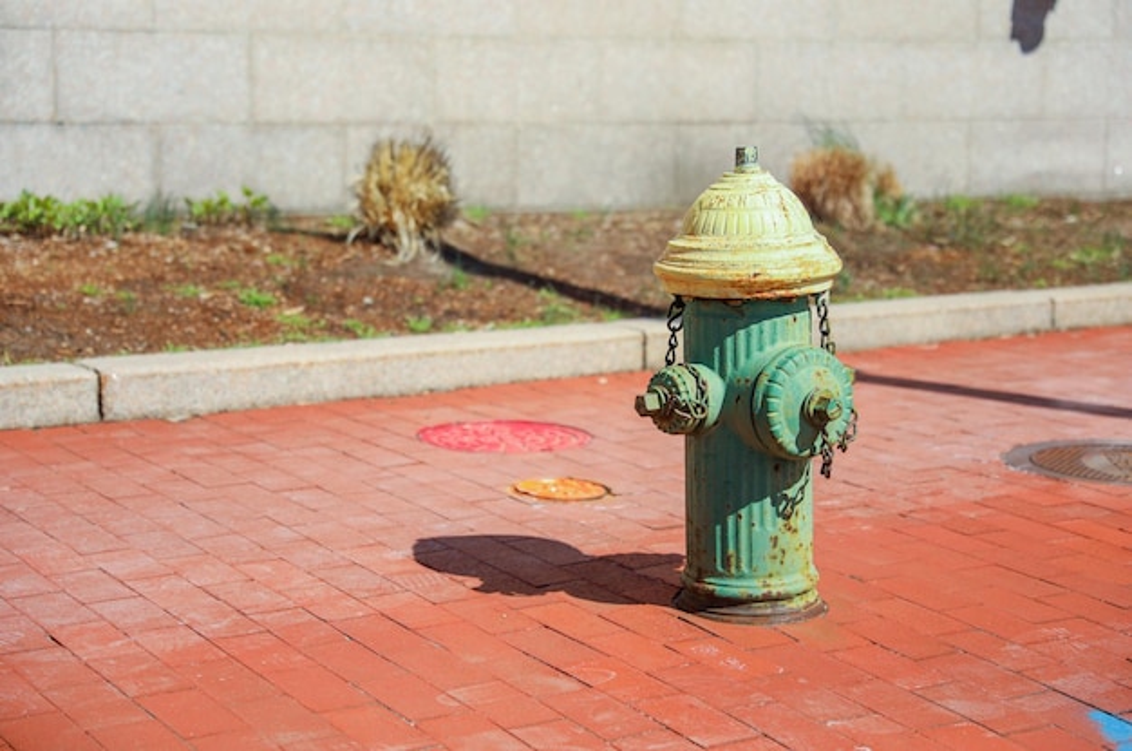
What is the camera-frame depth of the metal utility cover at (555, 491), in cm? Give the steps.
Edges: (511, 489), (610, 490)
Real size parallel to the image plane ≈ 40.6 cm
Size in pixels = sqrt((610 - 511)^2 + (490 - 489)^2) = 99 px
Focal length ≈ 1730 px
Depth = focal length * real size / size in pixels = 1730 * 40.6 / 99 = 709.5 cm
